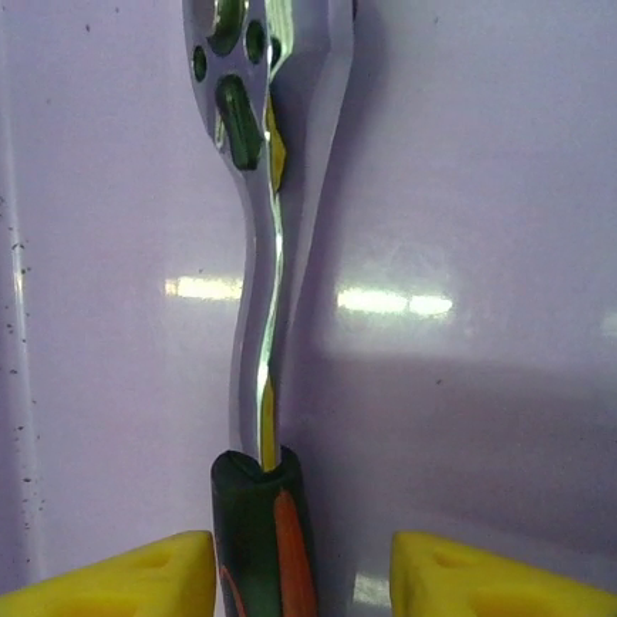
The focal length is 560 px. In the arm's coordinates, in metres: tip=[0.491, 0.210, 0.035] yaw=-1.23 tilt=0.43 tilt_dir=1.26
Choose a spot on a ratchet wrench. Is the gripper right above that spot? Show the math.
Ratchet wrench: pixel (267, 285)
Spot straight below the gripper: (302, 558)
Offset right in the picture ≈ -0.006 m
Offset up in the picture ≈ 0.046 m
Picture right, in the arm's axes = (cos(yaw), sin(yaw)) = (cos(-1.23), sin(-1.23)) = (0.334, -0.942)
Picture up, in the arm's axes = (-sin(yaw), cos(yaw)) = (0.942, 0.334)
Move = offset right × picture right + offset up × picture up = -0.006 × (0.334, -0.942) + 0.046 × (0.942, 0.334) = (0.041, 0.021) m
Goal = tip + move = (0.491, 0.210) + (0.041, 0.021) = (0.532, 0.231) m
Length of the move = √(0.041² + 0.021²) = 0.046 m
Lined up (within 0.02 m)? 0.046 ≥ 0.02, so no
